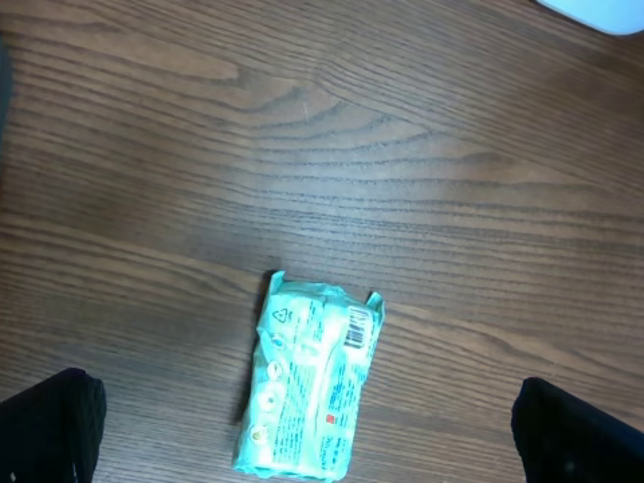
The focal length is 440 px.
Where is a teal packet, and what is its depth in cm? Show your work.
Location: (319, 328)
Edges: (254, 370), (360, 394)
Size in the image = √((360 - 254)² + (394 - 370)²) = 109 px
Actual size ≈ 6.7 cm
Distance = focal length · actual size / size in the image = 440 · 6.7 / 109 = 27.0 cm
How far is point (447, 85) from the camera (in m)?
0.294
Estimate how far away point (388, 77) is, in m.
0.287
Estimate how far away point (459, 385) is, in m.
0.313
